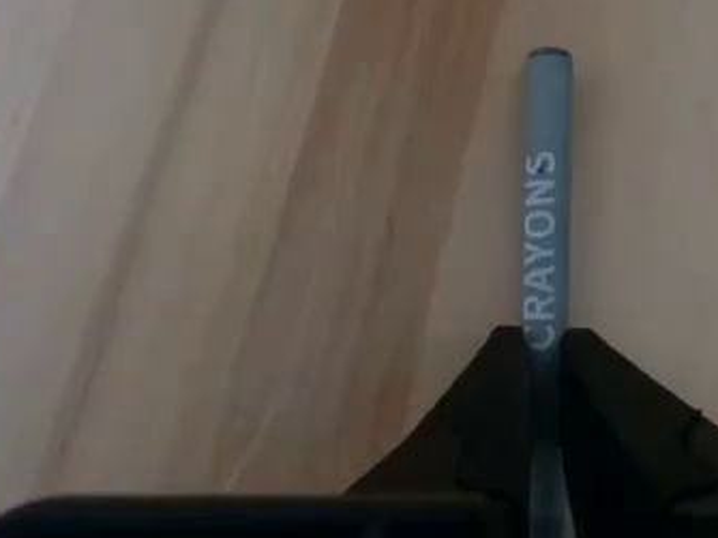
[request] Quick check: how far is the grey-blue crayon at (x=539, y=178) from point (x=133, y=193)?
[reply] 2.4 inches
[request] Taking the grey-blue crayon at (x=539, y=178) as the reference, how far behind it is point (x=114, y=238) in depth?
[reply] 0.8 inches
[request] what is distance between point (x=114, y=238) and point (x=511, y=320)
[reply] 2.4 inches
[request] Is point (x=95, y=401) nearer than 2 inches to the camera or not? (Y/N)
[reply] N
